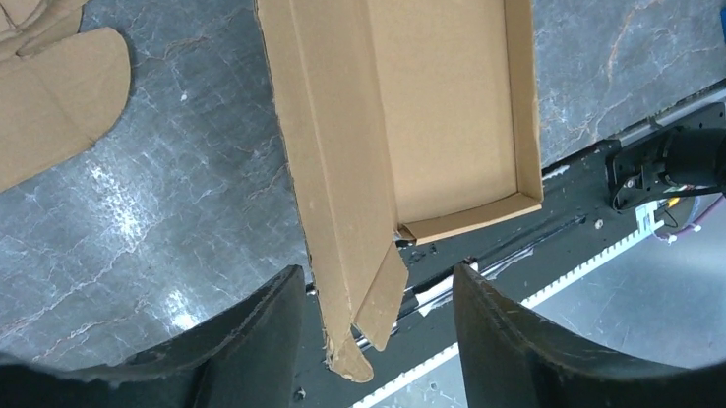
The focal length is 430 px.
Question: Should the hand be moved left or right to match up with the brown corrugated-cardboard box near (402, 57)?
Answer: Right

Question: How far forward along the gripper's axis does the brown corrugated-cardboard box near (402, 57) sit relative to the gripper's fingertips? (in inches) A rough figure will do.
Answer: 9 inches

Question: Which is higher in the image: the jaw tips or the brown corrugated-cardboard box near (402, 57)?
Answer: The brown corrugated-cardboard box near (402, 57)

